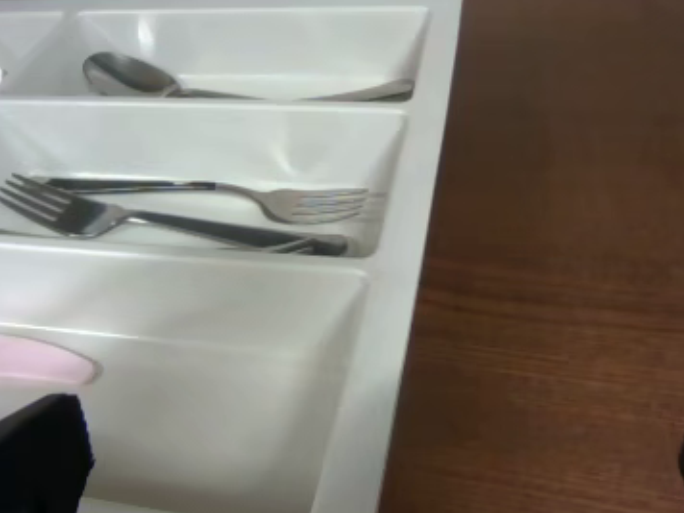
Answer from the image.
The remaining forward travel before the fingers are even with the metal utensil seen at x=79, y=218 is 227 mm.
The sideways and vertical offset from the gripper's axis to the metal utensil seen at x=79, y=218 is 163 mm left and 78 mm down.
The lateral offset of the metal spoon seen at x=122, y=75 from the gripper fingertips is 169 mm left.
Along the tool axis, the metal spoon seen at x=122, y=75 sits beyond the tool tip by 326 mm.
